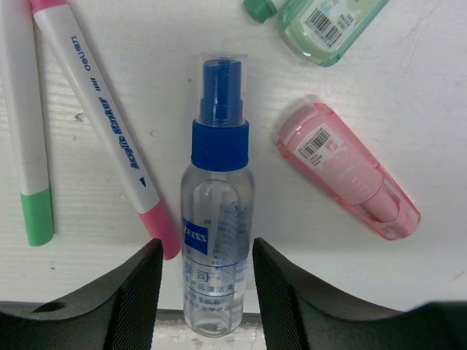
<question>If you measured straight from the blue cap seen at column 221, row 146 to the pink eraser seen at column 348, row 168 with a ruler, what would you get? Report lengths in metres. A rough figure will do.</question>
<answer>0.06 metres</answer>
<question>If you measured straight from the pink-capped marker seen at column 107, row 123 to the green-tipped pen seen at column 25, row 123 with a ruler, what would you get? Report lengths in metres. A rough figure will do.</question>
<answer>0.03 metres</answer>
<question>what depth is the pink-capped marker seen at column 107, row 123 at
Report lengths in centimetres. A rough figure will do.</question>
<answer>13 centimetres</answer>
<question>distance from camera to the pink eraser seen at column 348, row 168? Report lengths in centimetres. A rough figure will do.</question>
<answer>14 centimetres</answer>
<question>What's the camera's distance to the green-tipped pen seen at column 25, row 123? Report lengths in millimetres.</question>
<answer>129 millimetres</answer>
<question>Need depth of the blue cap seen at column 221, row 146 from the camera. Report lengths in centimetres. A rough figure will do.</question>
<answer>12 centimetres</answer>
